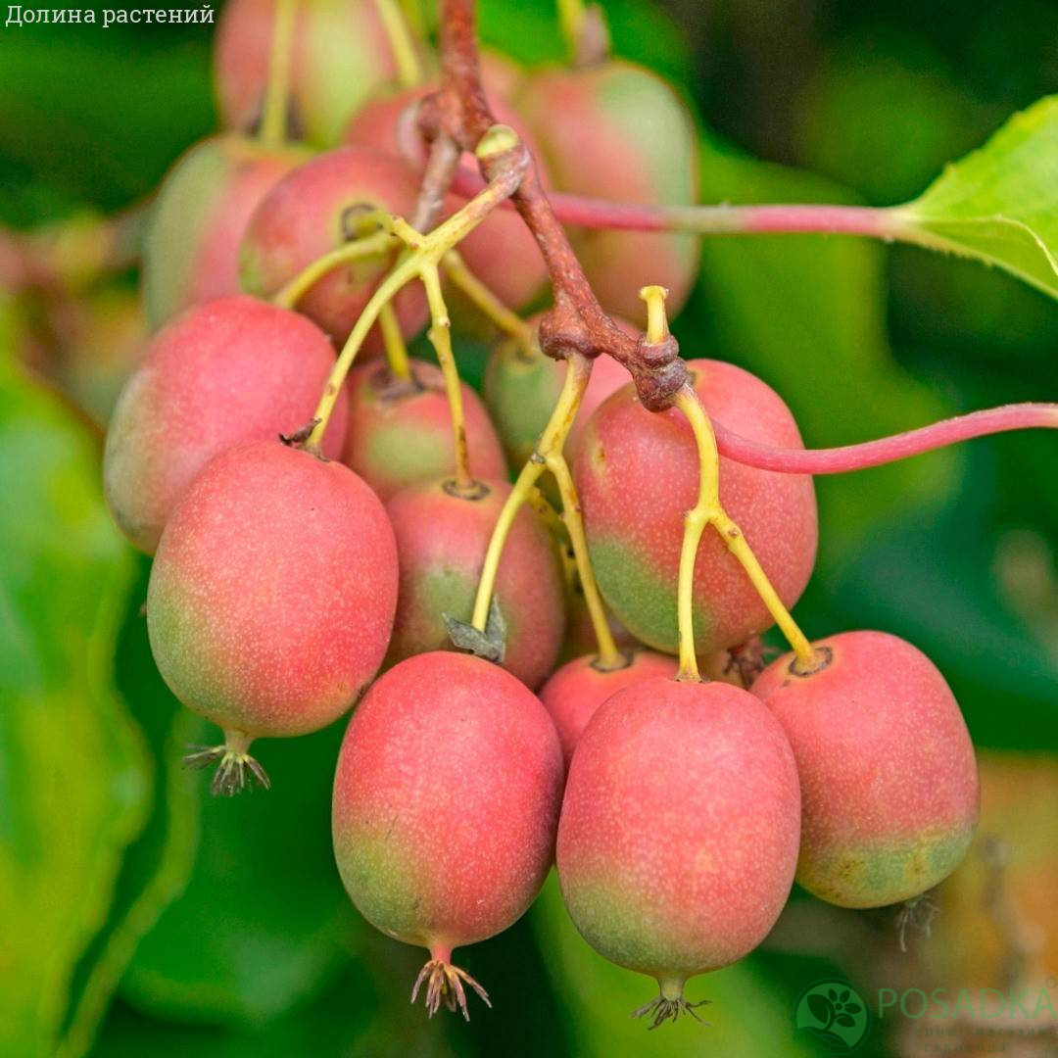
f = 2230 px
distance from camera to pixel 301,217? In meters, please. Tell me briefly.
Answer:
Along the camera's viewing axis, pixel 301,217 is 0.22m out.
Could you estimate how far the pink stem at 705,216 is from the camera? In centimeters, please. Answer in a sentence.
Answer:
In camera coordinates, the pink stem at 705,216 has a depth of 23cm.
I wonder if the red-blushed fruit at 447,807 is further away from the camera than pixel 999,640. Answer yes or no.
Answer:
no
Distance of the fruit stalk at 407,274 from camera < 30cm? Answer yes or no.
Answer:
yes
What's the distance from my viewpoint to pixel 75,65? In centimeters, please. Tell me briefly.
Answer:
Looking through the camera, pixel 75,65 is about 31cm away.
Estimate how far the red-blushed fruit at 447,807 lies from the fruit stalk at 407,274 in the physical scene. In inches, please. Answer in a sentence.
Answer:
Measured point to point, the fruit stalk at 407,274 and the red-blushed fruit at 447,807 are 2in apart.
